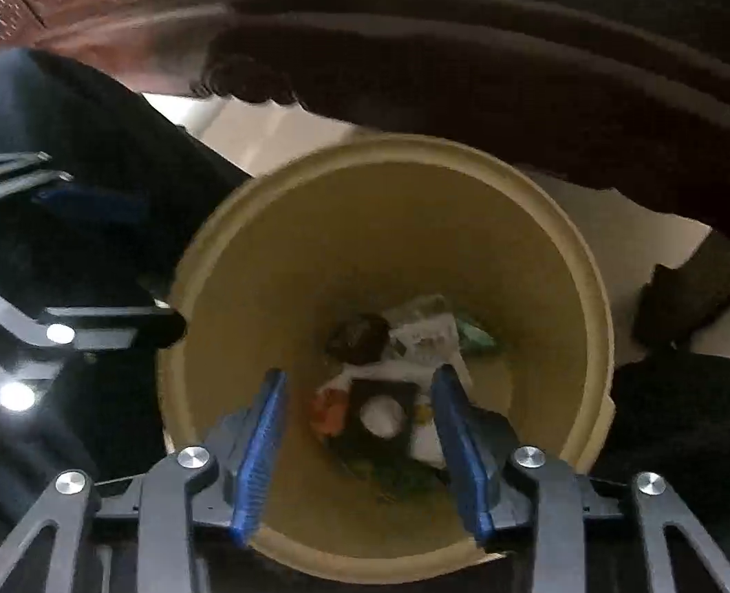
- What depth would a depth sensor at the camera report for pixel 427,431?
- 0.388 m.
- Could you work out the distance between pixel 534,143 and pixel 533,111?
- 0.022 m.
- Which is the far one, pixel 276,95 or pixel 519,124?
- Pixel 276,95.
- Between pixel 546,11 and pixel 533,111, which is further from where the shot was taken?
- Pixel 533,111.
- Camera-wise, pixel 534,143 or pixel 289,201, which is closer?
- Pixel 534,143.
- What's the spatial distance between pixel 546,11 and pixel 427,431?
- 0.354 m.
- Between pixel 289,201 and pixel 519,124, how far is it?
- 0.170 m.
